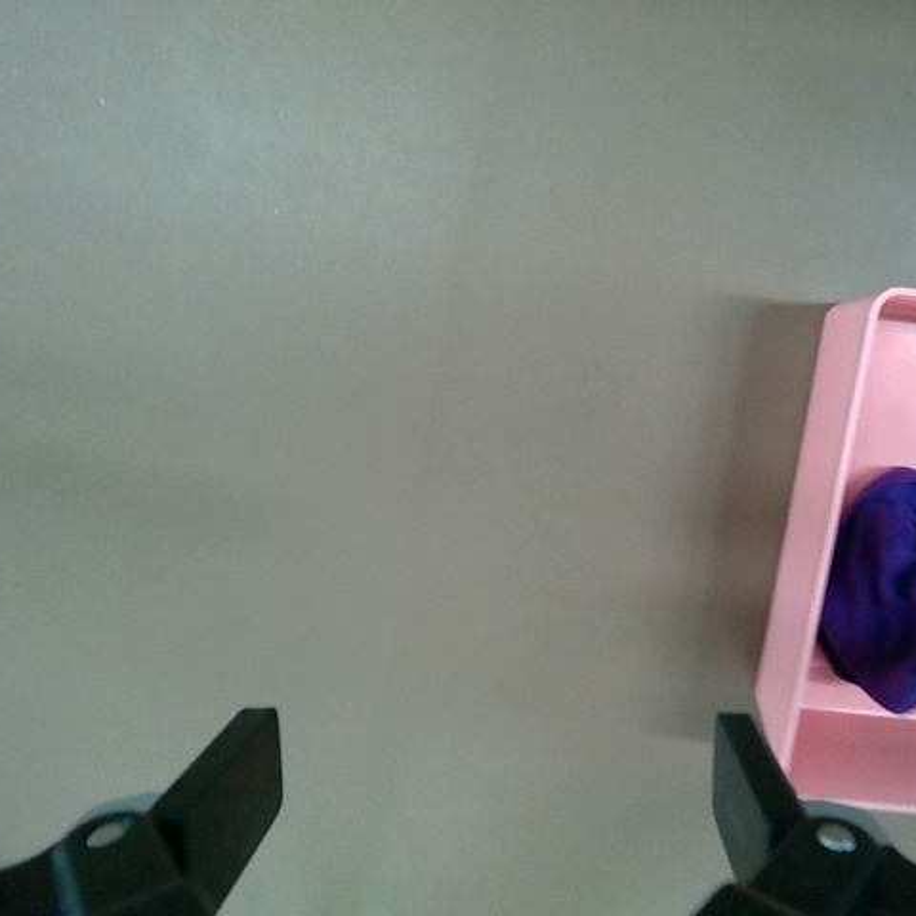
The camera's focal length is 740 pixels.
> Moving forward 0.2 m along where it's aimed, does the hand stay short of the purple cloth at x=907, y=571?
yes
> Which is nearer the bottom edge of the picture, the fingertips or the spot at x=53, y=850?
The spot at x=53, y=850 is closer to the bottom edge than the fingertips.
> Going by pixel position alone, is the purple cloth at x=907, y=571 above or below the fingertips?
In the frame, the purple cloth at x=907, y=571 is above the fingertips.
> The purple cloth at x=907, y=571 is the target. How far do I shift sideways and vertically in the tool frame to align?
It's 0.251 m to the right and 0.053 m down.
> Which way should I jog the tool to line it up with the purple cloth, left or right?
Right, no doubt.
